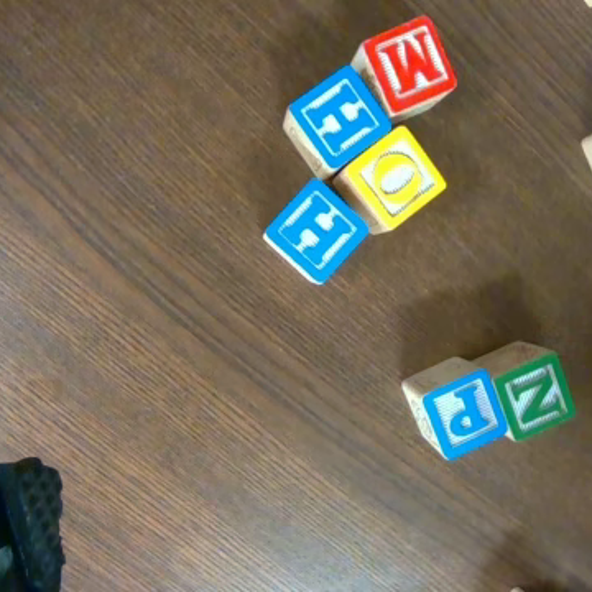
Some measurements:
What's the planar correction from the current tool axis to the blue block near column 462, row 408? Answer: Move 57 mm to the right and 64 mm down.
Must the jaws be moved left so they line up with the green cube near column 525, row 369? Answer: no
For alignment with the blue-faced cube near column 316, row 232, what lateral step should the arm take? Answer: About 2 mm to the left.
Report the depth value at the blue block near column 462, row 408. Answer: About 217 mm.
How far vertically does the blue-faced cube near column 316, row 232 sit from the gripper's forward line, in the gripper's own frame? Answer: Move 4 mm up.
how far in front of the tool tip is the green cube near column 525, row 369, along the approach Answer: 114 mm in the pointing direction.
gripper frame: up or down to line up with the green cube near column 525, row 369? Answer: In the gripper's own frame, the vertical direction toward the green cube near column 525, row 369 is down.
